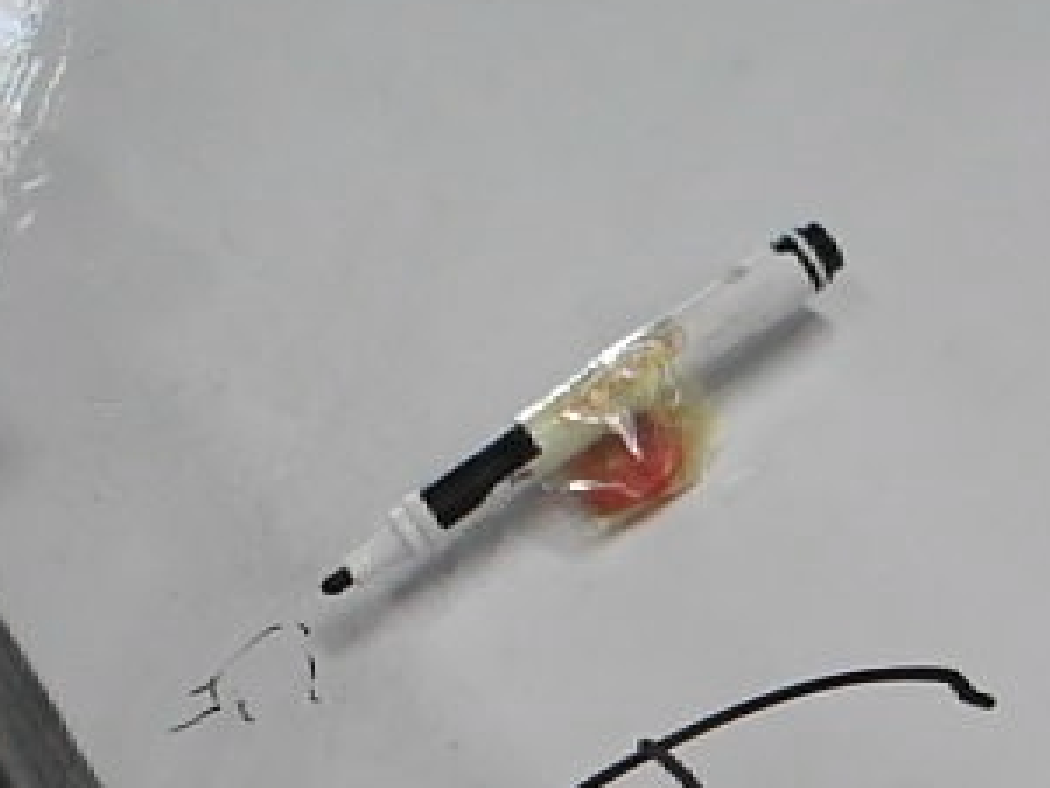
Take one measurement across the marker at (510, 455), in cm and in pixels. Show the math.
Physical size ≈ 14.4 cm
Endpoints: (330, 575), (833, 244)
Size in the image = sqrt((833 - 330)^2 + (575 - 244)^2) = 602 px
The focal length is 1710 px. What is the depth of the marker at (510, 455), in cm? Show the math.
Depth = focal length * physical size / size in the image = 1710 * 14.4 / 602 = 40.9 cm
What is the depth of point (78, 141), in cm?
56.7
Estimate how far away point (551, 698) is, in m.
0.372
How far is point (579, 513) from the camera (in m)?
0.399
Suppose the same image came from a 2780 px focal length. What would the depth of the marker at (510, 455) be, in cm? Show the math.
Depth = focal length * physical size / size in the image = 2780 * 14.4 / 602 = 66.5 cm
